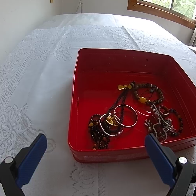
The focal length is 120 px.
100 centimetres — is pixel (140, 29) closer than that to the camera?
Yes.
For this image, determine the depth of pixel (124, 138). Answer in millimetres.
~201 millimetres.
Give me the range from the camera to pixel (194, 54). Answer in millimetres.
~516 millimetres.
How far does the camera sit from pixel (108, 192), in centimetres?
~14.1 centimetres.
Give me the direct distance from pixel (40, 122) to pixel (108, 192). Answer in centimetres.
~17.3 centimetres.
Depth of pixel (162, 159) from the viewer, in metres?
~0.072 metres.
